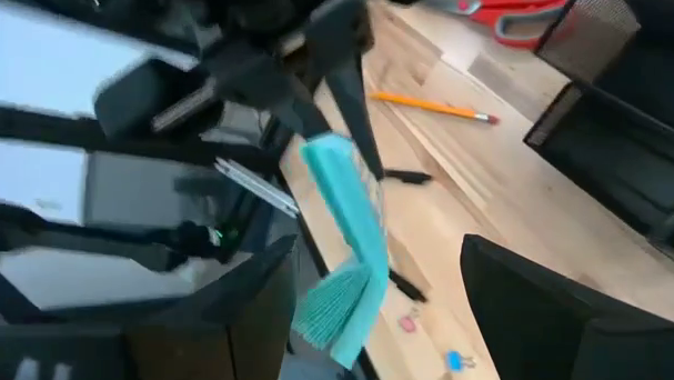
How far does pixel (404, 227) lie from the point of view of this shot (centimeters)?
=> about 40.6 cm
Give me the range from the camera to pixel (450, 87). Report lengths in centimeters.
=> about 37.3 cm
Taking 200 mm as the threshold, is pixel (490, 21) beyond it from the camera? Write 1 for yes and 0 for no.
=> 1
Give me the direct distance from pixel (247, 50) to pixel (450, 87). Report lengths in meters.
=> about 0.270 m
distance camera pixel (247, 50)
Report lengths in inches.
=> about 6.3 in
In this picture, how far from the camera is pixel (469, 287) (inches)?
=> about 3.8 in
